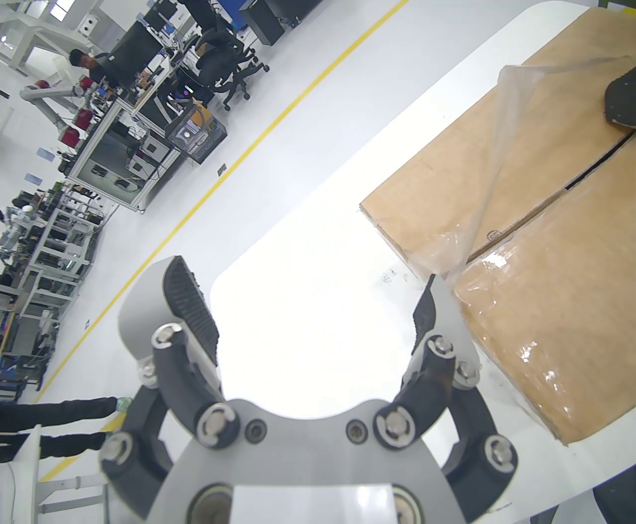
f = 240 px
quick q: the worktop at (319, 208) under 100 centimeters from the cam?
yes
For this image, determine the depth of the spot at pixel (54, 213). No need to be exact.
about 379 centimeters
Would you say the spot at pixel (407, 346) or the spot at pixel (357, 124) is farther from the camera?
the spot at pixel (357, 124)
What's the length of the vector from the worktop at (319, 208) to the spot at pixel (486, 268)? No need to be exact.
about 39 centimeters
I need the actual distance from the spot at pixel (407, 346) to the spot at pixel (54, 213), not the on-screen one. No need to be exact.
about 580 centimeters
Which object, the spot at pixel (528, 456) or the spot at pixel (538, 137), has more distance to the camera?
the spot at pixel (528, 456)
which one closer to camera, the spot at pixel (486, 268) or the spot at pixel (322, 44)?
the spot at pixel (486, 268)
